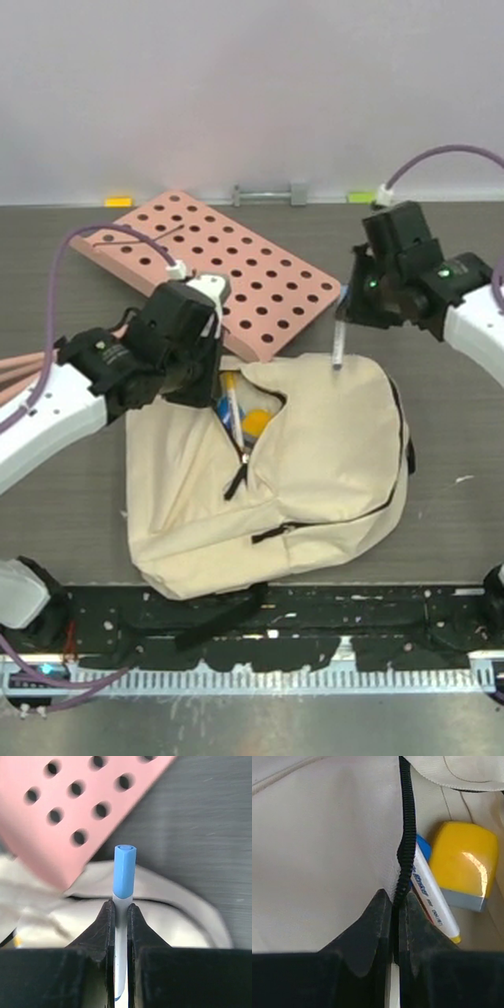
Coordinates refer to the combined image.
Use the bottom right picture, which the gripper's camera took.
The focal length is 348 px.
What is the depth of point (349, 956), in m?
0.080
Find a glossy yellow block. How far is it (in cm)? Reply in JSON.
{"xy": [465, 863], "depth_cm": 21.7}
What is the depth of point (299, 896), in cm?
19.9
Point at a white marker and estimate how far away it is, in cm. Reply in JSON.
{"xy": [435, 899], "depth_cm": 18.9}
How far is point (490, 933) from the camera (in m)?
0.239
